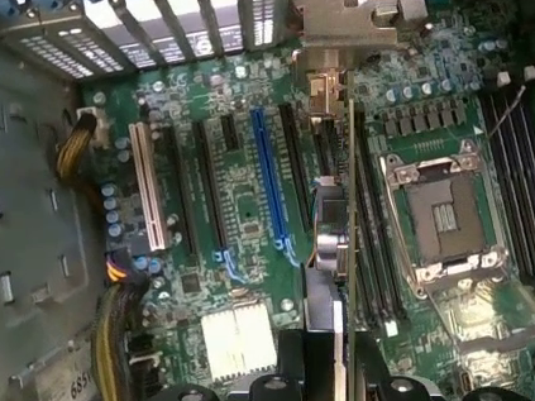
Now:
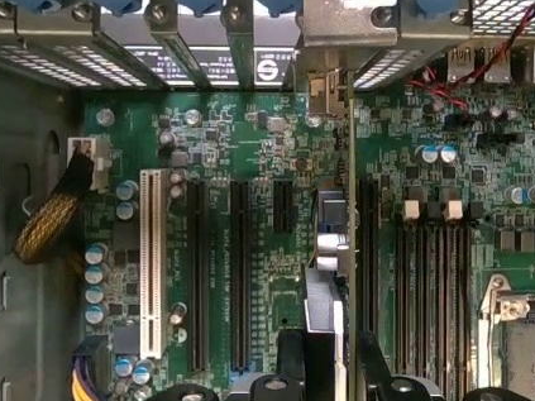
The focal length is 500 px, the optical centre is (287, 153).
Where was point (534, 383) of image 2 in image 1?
[434, 227]
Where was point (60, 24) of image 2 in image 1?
[63, 15]
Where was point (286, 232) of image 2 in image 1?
[235, 150]
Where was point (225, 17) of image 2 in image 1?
out of view
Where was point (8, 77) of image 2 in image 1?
[34, 68]
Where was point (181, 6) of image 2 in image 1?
out of view
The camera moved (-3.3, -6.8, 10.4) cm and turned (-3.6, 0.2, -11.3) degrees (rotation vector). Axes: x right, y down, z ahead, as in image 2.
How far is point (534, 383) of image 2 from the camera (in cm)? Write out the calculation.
Same point in image 1: (434, 227)
Lens distortion: small
Without the rotation = (434, 227) rotated by (3.6, -0.2, 11.3) degrees = (417, 222)
Disparity in y = 222 - 383 = -161 px
Pixels from centre = 222 - 153 = 69 px
Depth = (focal length * move down - pixels from centre * move ahead) / disparity = (500 * (-6.8) - 69 * 10.4) / (-161) = (-3400 - 717.6) / (-161) = -4117.6 / (-161) = 25.6 cm
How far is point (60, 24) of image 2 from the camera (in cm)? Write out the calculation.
Same point in image 1: (63, 15)
Lens distortion: small
Without the rotation = (63, 15) rotated by (3.6, -0.2, 11.3) degrees = (91, -62)
Disparity in y = -62 - 24 = -86 px
Pixels from centre = -62 - 153 = -215 px
Depth = (focal length * move down - pixels from centre * move ahead) / disparity = (500 * (-6.8) - (-215) * 10.4) / (-86) = (-3400 - (-2236)) / (-86) = -1164 / (-86) = 13.5 cm
